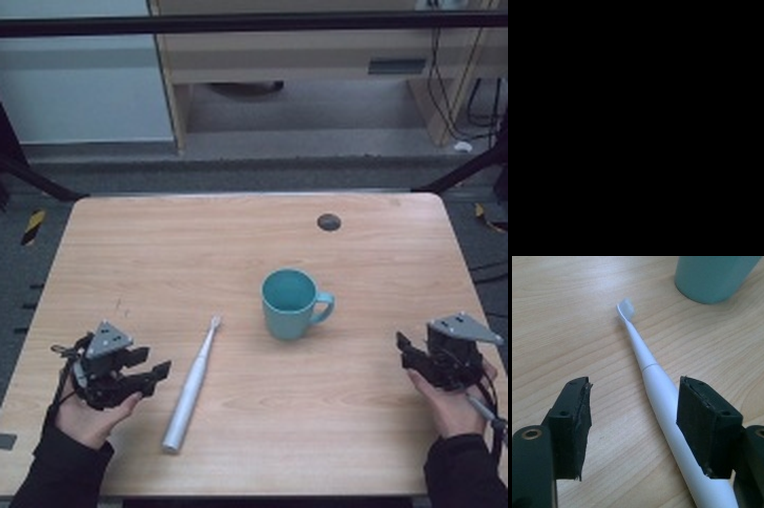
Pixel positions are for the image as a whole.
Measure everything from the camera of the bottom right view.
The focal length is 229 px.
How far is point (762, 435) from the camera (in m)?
0.067
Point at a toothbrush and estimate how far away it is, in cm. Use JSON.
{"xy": [645, 361], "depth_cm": 19.3}
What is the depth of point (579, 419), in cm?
8.1
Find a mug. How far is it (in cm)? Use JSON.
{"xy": [709, 277], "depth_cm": 23.2}
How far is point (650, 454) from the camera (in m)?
0.167
